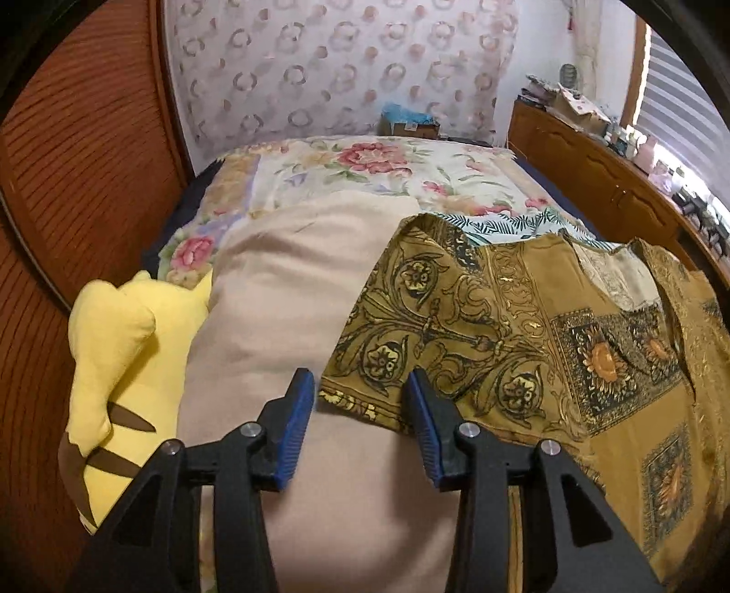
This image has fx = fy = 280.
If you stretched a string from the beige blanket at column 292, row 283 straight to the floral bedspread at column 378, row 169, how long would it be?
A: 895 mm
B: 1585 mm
A

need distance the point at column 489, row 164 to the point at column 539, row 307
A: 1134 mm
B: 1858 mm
A

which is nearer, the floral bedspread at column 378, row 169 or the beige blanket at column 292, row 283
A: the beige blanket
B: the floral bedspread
A

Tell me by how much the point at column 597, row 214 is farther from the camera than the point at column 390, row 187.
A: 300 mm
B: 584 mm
A

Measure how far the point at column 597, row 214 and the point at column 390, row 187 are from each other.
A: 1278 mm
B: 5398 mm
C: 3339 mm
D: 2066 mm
A

